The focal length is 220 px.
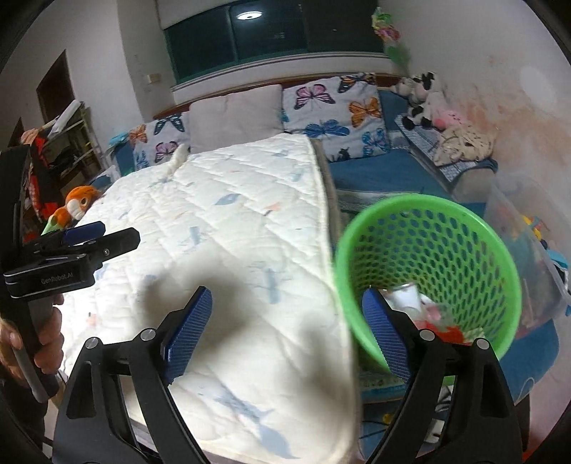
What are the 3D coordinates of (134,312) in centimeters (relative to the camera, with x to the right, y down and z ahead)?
(-20.1, 10.9, 22.4)

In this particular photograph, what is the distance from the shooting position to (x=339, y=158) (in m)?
1.098

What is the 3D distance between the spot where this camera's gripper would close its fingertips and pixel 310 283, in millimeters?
101

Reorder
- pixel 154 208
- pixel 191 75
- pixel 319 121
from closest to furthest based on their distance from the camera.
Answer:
pixel 154 208 → pixel 319 121 → pixel 191 75

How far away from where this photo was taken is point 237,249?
11.14 inches

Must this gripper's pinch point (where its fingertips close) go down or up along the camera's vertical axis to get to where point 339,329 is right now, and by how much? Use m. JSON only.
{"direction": "down", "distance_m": 0.055}

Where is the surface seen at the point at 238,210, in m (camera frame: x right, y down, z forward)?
(-0.080, -0.033, 0.352)

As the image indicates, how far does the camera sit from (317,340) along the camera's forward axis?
0.180 metres

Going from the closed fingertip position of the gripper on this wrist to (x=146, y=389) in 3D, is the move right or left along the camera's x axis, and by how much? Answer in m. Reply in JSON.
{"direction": "left", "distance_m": 0.044}

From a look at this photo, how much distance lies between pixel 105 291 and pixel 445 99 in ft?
4.852

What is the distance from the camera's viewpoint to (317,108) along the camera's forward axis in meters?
1.017

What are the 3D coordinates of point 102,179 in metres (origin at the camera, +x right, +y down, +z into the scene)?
(-1.534, -0.423, 1.311)

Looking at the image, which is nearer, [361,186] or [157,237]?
[157,237]

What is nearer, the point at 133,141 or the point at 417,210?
the point at 417,210

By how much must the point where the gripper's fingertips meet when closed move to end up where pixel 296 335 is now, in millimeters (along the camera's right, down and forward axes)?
(7, 61, 58)

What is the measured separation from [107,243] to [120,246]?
0.041ft

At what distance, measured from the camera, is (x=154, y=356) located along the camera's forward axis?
6.1 centimetres

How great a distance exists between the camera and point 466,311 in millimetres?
260

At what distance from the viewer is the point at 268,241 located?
28.4cm

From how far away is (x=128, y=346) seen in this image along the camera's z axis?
61mm

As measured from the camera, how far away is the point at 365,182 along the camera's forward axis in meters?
0.912

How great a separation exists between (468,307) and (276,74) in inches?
79.24

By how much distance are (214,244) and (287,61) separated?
1.885m

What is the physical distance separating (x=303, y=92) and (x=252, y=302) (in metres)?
1.127

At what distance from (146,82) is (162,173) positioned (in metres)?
1.549

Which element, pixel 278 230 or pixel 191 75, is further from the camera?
pixel 191 75

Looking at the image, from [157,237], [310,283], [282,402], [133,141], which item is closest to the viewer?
[282,402]
